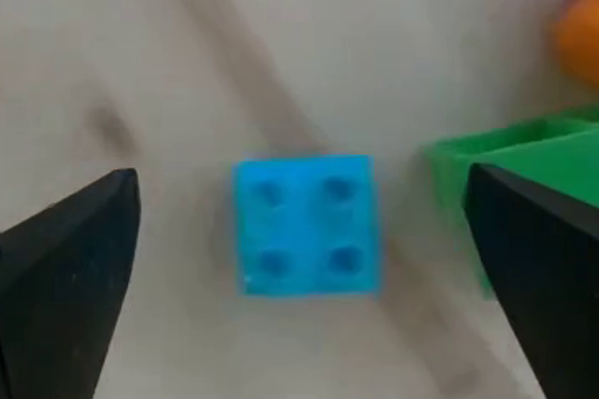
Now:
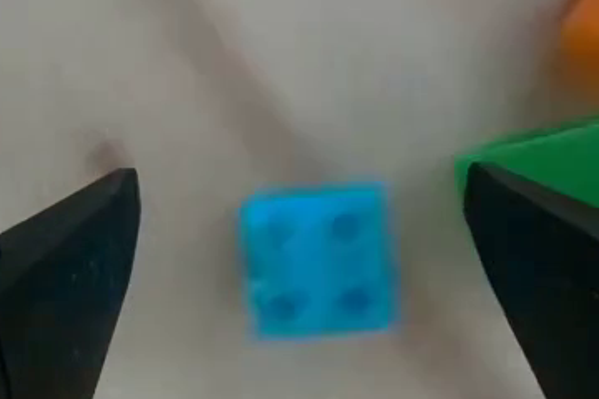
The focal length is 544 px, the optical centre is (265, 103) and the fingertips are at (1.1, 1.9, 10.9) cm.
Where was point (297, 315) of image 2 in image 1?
[285, 278]
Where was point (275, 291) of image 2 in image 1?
[267, 252]
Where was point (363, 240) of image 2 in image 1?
[351, 204]
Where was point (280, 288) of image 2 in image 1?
[272, 249]
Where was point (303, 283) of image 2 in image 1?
[293, 244]
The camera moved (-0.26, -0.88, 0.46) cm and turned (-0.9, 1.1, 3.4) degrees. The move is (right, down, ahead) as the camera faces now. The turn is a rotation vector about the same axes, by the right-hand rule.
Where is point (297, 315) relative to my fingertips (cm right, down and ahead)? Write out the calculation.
Match in image 1: (285, 278)
Lens distortion: small
Corrected for the turn = (285, 278) rotated by (0.9, -1.1, -3.4) degrees = (285, 267)
Disparity in y = 267 − 315 = -48 px
Pixels from centre = 267 − 103 = 164 px
Depth = (focal length × move down − pixels from centre × move ahead) ÷ disparity = (544 × (-0.88) − 164 × 0.46) ÷ (-48) = (-478.72 − 75.44) ÷ (-48) = -554.16 ÷ (-48) = 11.5 cm
Right of the camera = (x − centre x) × depth ÷ focal length = (297 − 265) × 11.5 ÷ 544 = 0.7 cm
Down from the camera = (y − centre y) × depth ÷ focal length = (315 − 103) × 11.5 ÷ 544 = 4.5 cm
From the fingertips = (right, down, depth) − fingertips = (0.7, 4.5, 11.5) − (1.1, 1.9, 10.9) = (-0.4, 2.6, 0.6) cm
Would closing now pinch that exact spot? no
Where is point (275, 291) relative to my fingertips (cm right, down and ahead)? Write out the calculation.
Match in image 1: (267, 252)
Lens distortion: small
Corrected for the turn = (267, 252) rotated by (0.9, -1.1, -3.4) degrees = (265, 243)
Disparity in y = 243 − 291 = -48 px
Pixels from centre = 243 − 103 = 140 px
Depth = (focal length × move down − pixels from centre × move ahead) ÷ disparity = (544 × (-0.88) − 140 × 0.46) ÷ (-48) = (-478.72 − 64.4) ÷ (-48) = -543.12 ÷ (-48) = 11.3 cm
Right of the camera = (x − centre x) × depth ÷ focal length = (275 − 265) × 11.3 ÷ 544 = 0.2 cm
Down from the camera = (y − centre y) × depth ÷ focal length = (291 − 103) × 11.3 ÷ 544 = 3.9 cm
From the fingertips = (right, down, depth) − fingertips = (0.2, 3.9, 11.3) − (1.1, 1.9, 10.9) = (-0.9, 2.0, 0.4) cm
Would closing now pinch that exact spot? no
